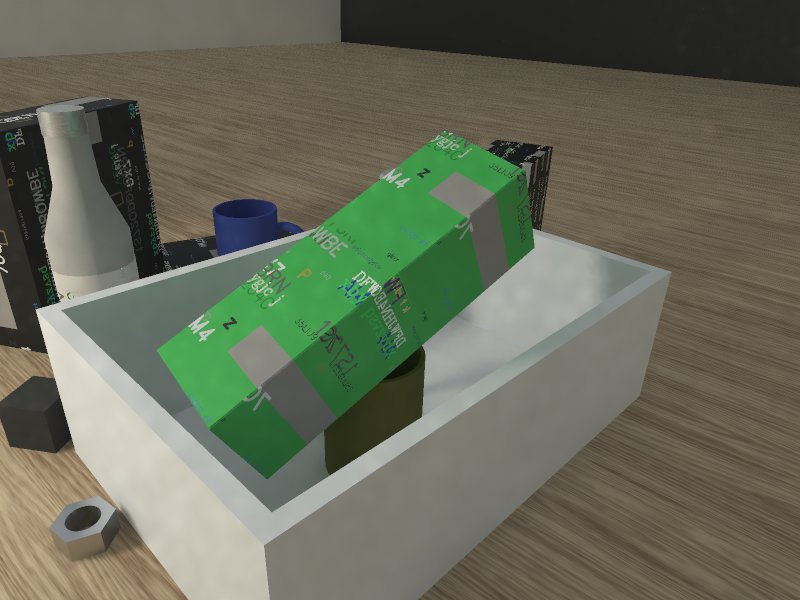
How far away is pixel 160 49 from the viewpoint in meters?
3.250

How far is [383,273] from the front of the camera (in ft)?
1.064

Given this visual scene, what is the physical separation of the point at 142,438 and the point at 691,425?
41.7 centimetres

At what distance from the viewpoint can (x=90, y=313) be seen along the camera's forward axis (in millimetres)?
405

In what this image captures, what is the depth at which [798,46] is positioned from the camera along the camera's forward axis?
2.540m

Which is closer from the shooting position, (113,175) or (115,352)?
(115,352)

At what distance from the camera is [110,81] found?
2154 mm

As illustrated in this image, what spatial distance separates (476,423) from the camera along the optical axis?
1.056 ft

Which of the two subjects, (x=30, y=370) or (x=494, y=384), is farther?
(x=30, y=370)

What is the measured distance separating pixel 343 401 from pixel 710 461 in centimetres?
29.5

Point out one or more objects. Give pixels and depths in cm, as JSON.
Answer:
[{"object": "block", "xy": [35, 416], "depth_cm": 42.9}]

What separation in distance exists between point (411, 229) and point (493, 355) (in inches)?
10.52

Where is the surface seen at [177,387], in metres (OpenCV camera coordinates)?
(-0.177, 0.069, 0.475)

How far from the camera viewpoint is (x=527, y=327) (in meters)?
0.579

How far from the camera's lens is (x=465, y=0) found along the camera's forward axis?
346.8 cm

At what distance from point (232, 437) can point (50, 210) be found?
255 millimetres

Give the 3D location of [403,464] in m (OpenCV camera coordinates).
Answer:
(0.002, 0.078, 0.282)

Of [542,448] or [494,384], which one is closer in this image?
[494,384]
